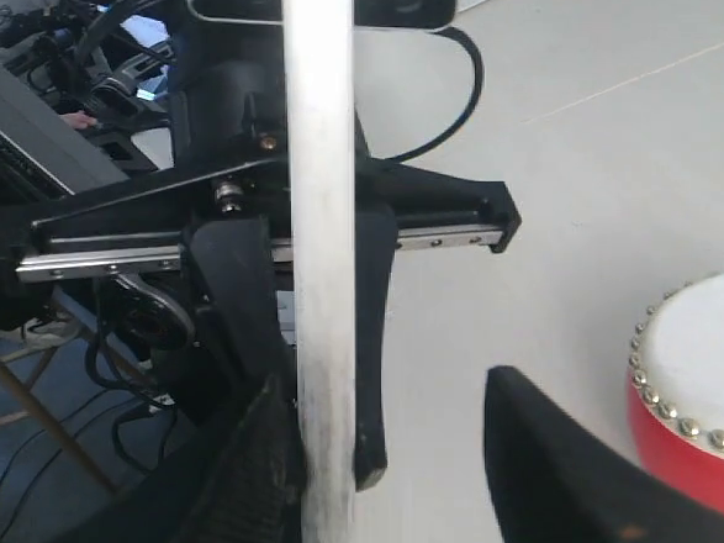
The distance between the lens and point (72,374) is 2068 millimetres.
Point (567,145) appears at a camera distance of 682 millimetres.
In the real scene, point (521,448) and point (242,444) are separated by 43 millimetres, point to point.
